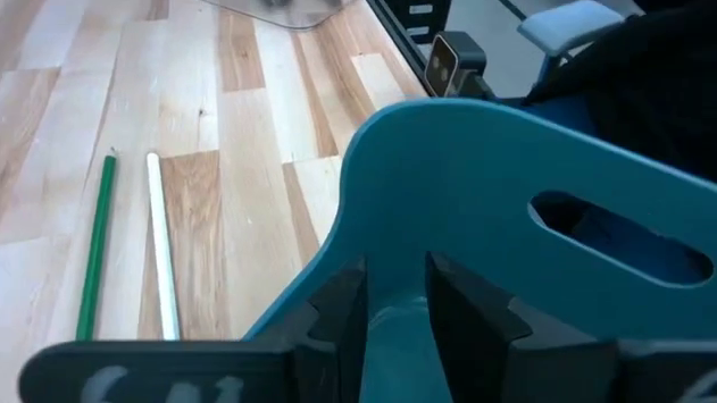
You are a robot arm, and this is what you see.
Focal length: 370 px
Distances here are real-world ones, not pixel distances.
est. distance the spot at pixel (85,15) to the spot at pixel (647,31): 70.9 centimeters
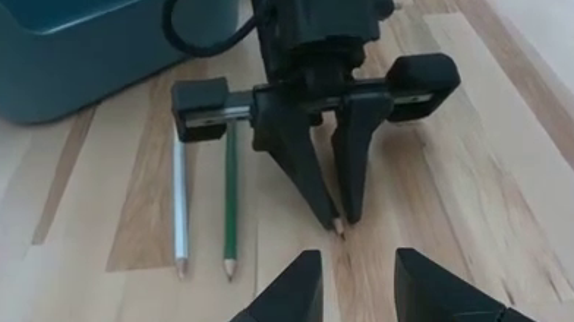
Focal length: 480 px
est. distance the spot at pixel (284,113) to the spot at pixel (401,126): 12.1 centimeters
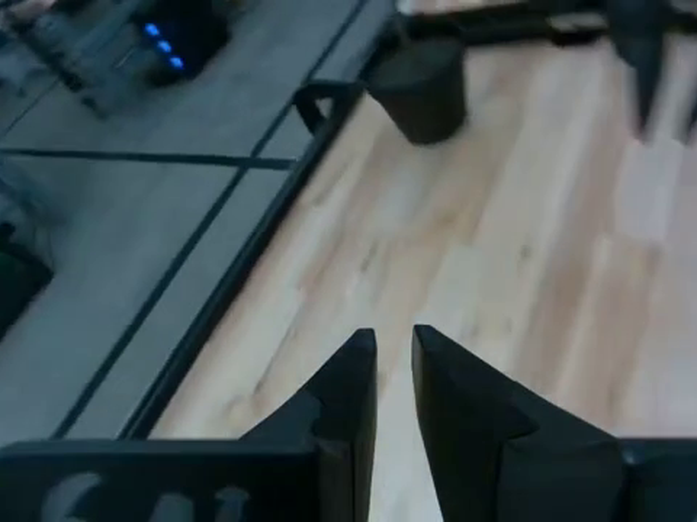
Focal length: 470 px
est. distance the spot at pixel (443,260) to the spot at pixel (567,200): 12.6 centimeters
